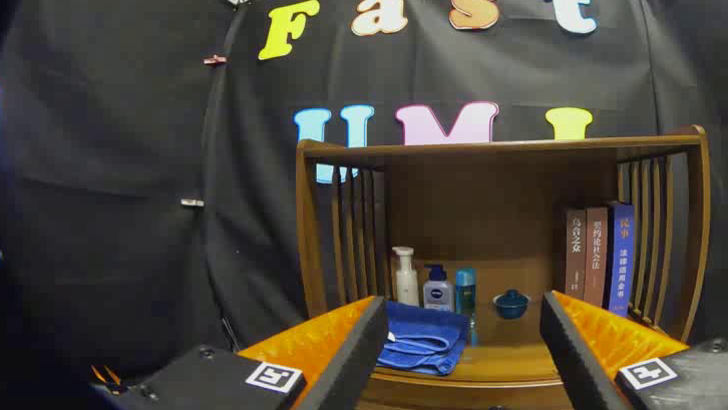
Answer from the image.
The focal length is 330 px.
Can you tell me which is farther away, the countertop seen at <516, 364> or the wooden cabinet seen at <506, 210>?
It's the wooden cabinet.
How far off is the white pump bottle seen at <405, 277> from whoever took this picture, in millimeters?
The depth is 664 millimeters.
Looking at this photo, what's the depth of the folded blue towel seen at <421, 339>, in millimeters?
It's 481 millimeters away.
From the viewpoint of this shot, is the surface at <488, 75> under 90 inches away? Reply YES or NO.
YES
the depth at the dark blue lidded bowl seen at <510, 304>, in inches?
It's about 23.1 inches away.
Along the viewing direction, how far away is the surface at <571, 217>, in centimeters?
Looks like 48.7 centimeters.
